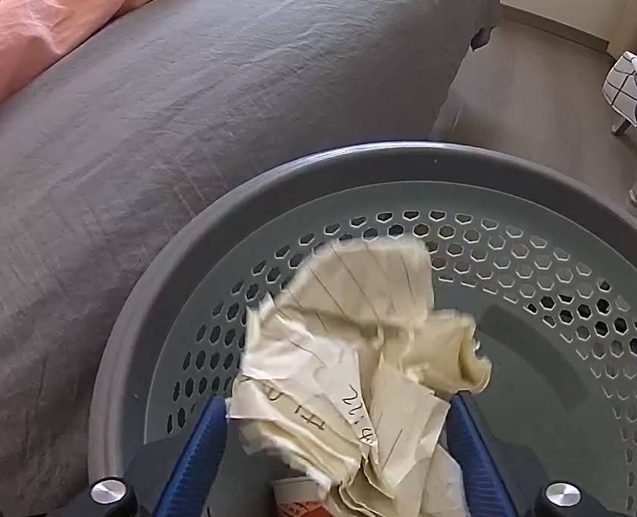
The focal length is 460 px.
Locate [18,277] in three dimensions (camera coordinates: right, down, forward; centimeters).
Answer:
(-12.2, 0.5, 15.9)

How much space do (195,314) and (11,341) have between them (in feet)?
0.257

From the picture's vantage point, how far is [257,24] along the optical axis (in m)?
0.296

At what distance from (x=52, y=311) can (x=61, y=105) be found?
126mm

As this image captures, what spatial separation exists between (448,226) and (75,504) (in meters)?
0.225

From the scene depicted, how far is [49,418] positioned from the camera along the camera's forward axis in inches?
5.84

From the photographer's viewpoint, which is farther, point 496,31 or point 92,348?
point 496,31

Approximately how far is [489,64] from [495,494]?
1547mm

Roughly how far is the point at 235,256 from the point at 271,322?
88 millimetres

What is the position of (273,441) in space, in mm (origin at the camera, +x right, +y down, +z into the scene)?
(-11, 43, 103)

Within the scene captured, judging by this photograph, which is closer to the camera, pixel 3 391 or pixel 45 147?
pixel 3 391

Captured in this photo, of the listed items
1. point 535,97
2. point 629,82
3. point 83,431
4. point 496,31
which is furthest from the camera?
point 496,31

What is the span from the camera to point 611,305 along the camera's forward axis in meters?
0.211

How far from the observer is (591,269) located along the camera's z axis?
0.215 meters

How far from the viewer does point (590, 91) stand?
1343 mm

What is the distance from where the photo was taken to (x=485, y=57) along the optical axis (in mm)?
1391

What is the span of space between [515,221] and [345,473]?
0.593 feet

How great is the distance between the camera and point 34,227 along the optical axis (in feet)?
0.568

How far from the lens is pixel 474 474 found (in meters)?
0.086

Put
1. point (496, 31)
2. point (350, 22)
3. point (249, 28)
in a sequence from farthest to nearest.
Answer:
point (496, 31)
point (350, 22)
point (249, 28)

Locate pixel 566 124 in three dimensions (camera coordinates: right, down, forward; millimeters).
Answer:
(717, -409, 1177)

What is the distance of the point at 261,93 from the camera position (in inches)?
10.22

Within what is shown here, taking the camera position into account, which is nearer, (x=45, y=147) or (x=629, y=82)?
(x=45, y=147)
